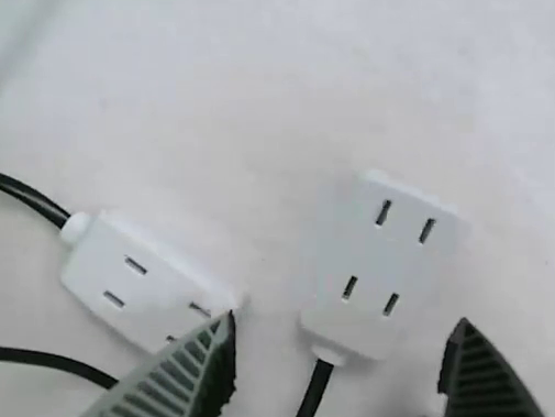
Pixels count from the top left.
Edge to edge, the white outlet socket block near (385, 244) spans 0.037 m.
The photo places the white outlet socket block near (385, 244) at a depth of 0.132 m.
